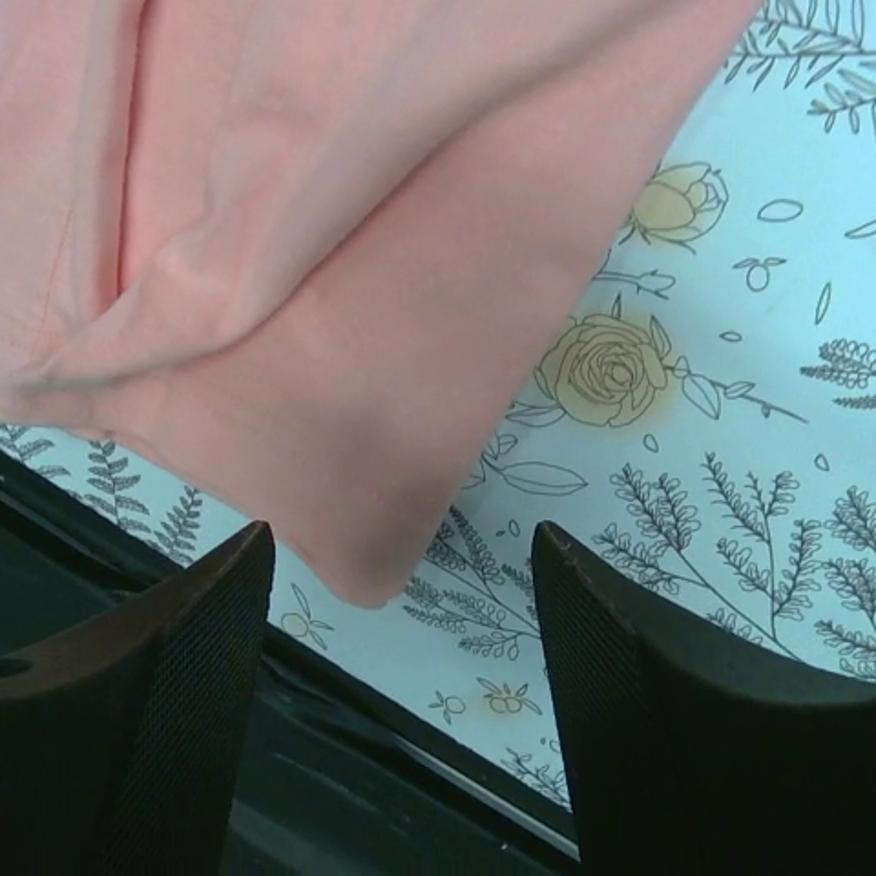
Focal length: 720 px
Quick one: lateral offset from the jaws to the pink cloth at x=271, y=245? 31 mm to the left
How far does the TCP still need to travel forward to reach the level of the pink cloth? about 64 mm
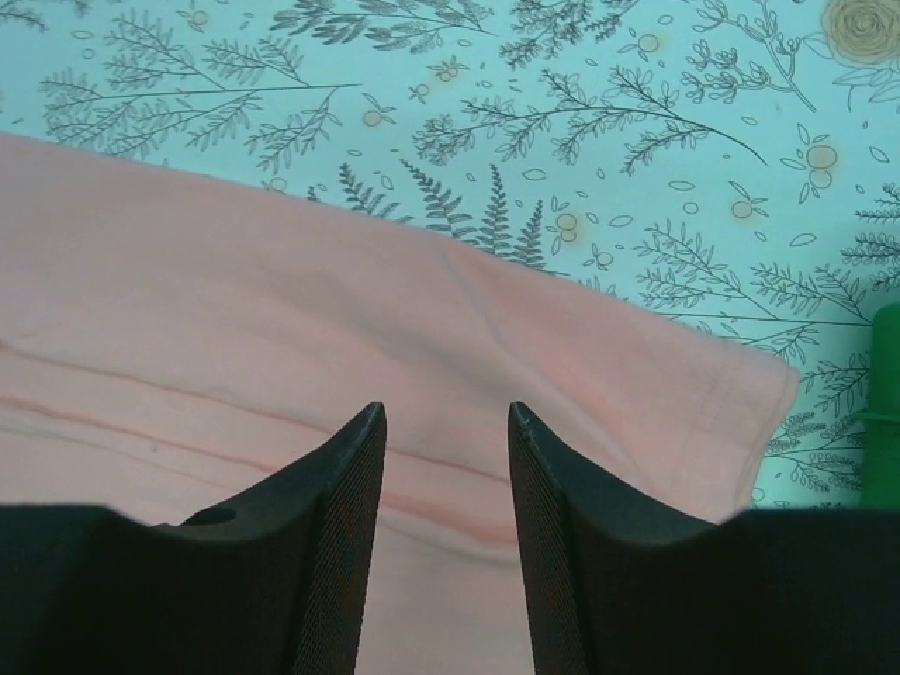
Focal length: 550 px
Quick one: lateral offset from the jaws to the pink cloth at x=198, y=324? 117 mm to the left
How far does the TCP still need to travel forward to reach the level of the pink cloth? about 92 mm
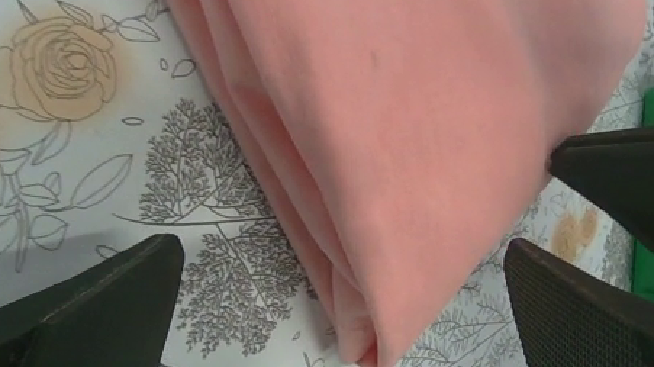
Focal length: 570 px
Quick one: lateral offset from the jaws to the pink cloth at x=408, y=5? 21 mm to the right
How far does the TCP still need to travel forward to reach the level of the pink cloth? about 78 mm
